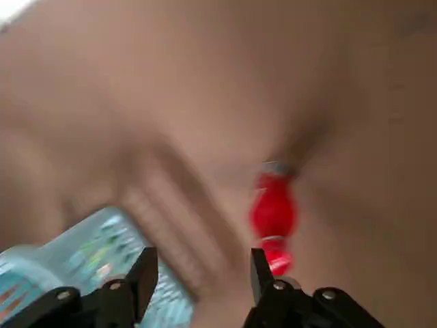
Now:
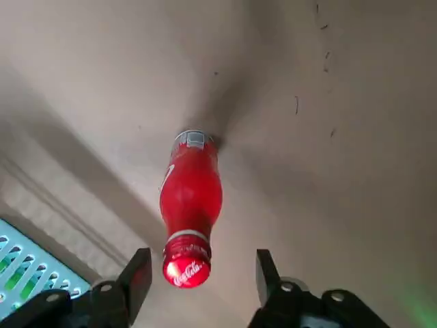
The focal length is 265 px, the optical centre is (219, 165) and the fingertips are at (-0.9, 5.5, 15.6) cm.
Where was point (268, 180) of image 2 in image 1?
[337, 211]
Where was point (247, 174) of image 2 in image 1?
[318, 203]
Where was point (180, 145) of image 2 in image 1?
[266, 174]
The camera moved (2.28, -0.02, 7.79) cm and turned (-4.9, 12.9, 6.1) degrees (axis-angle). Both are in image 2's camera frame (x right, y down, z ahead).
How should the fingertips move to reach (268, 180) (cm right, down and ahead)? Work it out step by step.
Same point in image 1: (337, 211)
Lens distortion: small
With the camera's turn undone = (337, 211) rotated by (4.9, -12.9, -6.1) degrees = (273, 177)
Shift in x = 273 - 268 = 5 px, too small to triangulate
Depth ≈ 34.1 cm
Right of the camera = (x - centre x) × depth / focal length = (268 - 219) × 34.1 / 265 = 6.3 cm
Down from the camera = (y - centre y) × depth / focal length = (180 - 165) × 34.1 / 265 = 1.9 cm
Offset = (right, down, depth) - fingertips = (6.3, 1.9, 34.1) - (-0.9, 5.5, 15.6) = (7.2, -3.6, 18.5) cm
Would the fingertips close on that exact spot? no
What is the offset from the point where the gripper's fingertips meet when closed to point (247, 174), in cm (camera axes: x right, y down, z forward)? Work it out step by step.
Same point in image 1: (318, 203)
Lens distortion: small
With the camera's turn undone = (318, 203) rotated by (4.9, -12.9, -6.1) degrees = (256, 172)
Shift in x = 256 - 247 = 9 px, too small to triangulate
Depth ≈ 33.5 cm
Right of the camera = (x - centre x) × depth / focal length = (247 - 219) × 33.5 / 265 = 3.5 cm
Down from the camera = (y - centre y) × depth / focal length = (174 - 165) × 33.5 / 265 = 1.1 cm
Offset = (right, down, depth) - fingertips = (3.5, 1.1, 33.5) - (-0.9, 5.5, 15.6) = (4.4, -4.4, 17.9) cm
Would the fingertips close on that exact spot? no
